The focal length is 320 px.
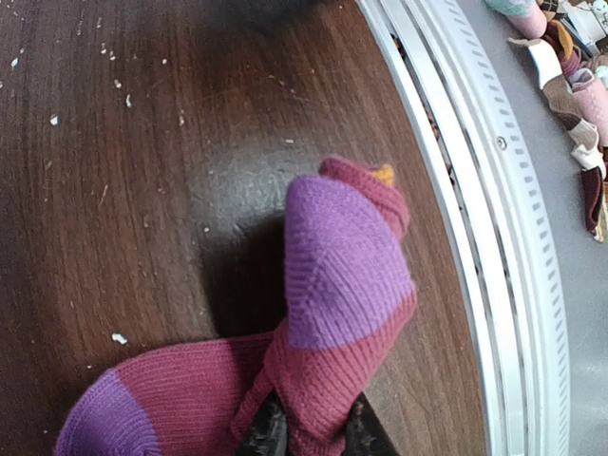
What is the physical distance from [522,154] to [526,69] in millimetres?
143

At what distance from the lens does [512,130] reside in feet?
0.684

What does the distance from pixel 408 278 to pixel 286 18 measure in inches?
5.53

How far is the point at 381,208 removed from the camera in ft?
0.284

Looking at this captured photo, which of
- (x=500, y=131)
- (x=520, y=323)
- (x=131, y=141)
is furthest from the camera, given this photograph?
(x=500, y=131)

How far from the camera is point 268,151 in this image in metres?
0.122

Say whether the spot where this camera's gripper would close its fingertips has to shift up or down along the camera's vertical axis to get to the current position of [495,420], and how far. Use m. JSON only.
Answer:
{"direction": "down", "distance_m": 0.064}

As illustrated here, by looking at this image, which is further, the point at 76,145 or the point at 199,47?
the point at 199,47

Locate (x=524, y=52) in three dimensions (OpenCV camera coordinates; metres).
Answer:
(0.246, -0.214, 0.272)

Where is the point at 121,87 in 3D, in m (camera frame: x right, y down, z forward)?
(-0.073, -0.057, 0.099)

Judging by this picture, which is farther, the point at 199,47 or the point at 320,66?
the point at 320,66

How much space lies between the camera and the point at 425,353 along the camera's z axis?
14.0 centimetres

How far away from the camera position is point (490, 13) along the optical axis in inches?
9.97

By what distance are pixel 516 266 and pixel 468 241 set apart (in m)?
0.054

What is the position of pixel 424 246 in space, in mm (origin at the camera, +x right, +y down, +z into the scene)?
(54, 4, 149)

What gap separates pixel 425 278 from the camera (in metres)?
0.146

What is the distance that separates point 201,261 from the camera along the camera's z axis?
4.12 inches

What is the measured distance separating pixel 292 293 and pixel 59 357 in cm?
8.2

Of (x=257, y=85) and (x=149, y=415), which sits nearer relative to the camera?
(x=149, y=415)

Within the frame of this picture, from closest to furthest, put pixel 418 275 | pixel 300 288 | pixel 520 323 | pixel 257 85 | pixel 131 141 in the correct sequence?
1. pixel 300 288
2. pixel 131 141
3. pixel 257 85
4. pixel 418 275
5. pixel 520 323

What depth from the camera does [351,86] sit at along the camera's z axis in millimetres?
146

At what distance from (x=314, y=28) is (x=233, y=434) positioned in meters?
0.186

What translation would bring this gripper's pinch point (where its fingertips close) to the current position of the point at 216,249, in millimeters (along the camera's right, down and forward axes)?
(-34, -49, 14)

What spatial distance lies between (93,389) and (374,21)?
229mm

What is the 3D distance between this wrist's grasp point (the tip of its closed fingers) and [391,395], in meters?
0.052

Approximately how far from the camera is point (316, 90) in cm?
13.7

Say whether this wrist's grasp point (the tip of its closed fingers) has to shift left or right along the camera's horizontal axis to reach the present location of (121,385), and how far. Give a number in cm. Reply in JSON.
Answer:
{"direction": "left", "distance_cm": 6.1}
